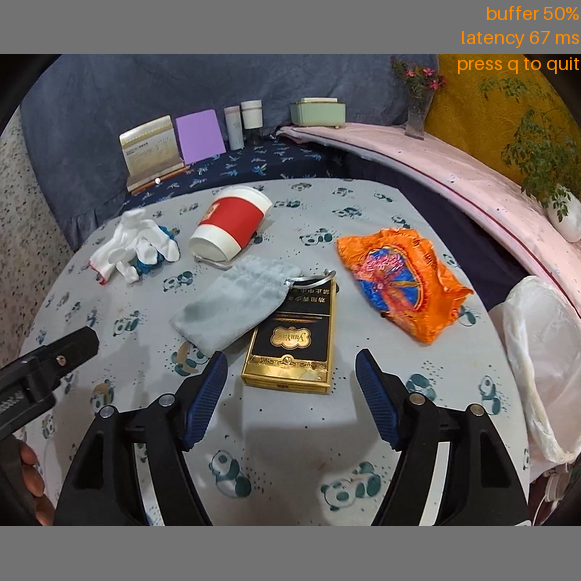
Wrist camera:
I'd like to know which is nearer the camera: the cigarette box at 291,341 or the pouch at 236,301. The cigarette box
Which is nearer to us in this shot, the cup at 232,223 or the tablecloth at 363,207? The cup
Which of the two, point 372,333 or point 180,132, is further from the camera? Point 180,132
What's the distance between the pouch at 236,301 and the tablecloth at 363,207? 22.1 cm
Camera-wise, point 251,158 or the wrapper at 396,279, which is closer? The wrapper at 396,279
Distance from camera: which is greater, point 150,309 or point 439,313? Point 150,309
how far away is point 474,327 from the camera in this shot 14.9 cm
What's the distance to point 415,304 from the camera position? 16.5 cm
